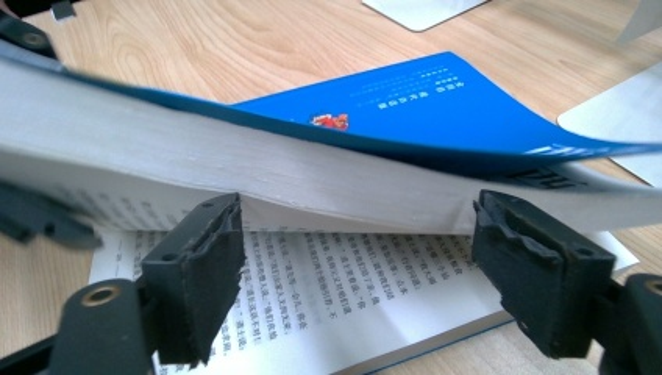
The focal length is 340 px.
Farther one, the surface at (658,257) or the surface at (389,53)?
the surface at (389,53)
Please report the distance between the lens and the surface at (567,83). Measure in mm.
approx. 252 mm
What's the spatial distance between the surface at (623,324) and the surface at (506,358) (mm)?
approx. 105 mm
Quick one: depth of the surface at (623,324) (mm)?
approx. 58 mm
What is the depth value of the surface at (506,358) (mm)?
approx. 147 mm
Range to the surface at (150,310) (mm)?
approx. 61 mm
Estimate the distance between the camera and the surface at (427,216). Measure in mm.
approx. 137 mm
If I drew a straight line from the surface at (389,53) to the surface at (658,257), how long would it be (mm)?
approx. 225 mm
